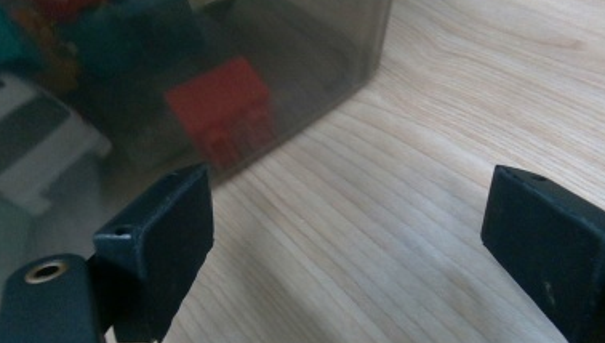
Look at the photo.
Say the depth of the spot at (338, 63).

13.5 centimeters

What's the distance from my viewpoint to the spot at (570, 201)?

7.2 centimeters

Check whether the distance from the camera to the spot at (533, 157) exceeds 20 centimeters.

No

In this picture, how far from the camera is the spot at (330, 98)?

15.4 centimeters

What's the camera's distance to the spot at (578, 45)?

16.7 centimeters

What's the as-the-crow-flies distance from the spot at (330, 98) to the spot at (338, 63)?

2.2 centimeters

